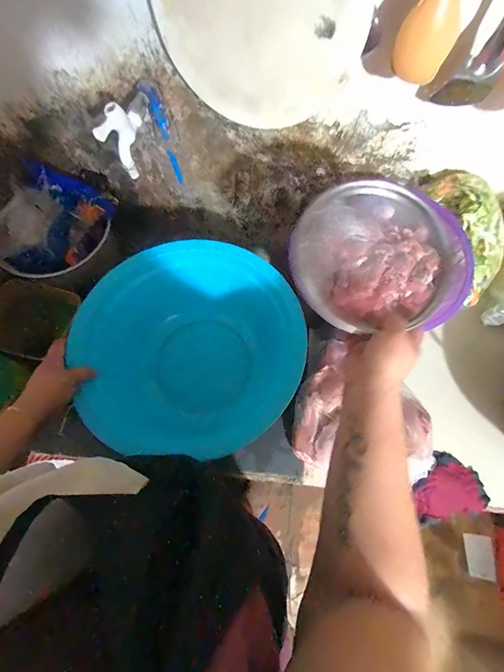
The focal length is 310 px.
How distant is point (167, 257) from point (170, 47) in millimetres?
308

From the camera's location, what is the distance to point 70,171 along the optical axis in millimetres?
715

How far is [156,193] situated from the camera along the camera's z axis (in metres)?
0.747

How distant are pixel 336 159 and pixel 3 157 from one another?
697 mm

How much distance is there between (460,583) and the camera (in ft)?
3.960

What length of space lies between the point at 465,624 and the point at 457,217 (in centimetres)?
159.5

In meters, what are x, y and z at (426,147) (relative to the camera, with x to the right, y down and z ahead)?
(0.335, -0.363, 0.597)

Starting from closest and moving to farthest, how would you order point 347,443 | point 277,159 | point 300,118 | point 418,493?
point 347,443
point 300,118
point 418,493
point 277,159

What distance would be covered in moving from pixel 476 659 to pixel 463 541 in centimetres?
40.3

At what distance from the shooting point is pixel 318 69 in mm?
436

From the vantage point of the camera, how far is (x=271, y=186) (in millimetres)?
709

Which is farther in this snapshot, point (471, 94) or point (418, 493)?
point (418, 493)

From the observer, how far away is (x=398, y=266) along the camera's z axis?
1.747ft

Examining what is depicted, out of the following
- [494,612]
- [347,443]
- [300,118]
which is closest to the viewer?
[347,443]

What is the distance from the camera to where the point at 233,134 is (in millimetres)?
608

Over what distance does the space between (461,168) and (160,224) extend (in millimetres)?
689

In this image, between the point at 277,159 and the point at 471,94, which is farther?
the point at 277,159

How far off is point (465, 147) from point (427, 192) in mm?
96

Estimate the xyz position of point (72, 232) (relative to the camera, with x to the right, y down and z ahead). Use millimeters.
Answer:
(-384, -220, 663)

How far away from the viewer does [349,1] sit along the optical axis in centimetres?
37.5

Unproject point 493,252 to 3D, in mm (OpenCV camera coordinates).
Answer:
(451, -156, 579)

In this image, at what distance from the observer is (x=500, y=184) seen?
0.660 meters

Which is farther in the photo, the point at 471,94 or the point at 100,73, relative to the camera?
the point at 100,73
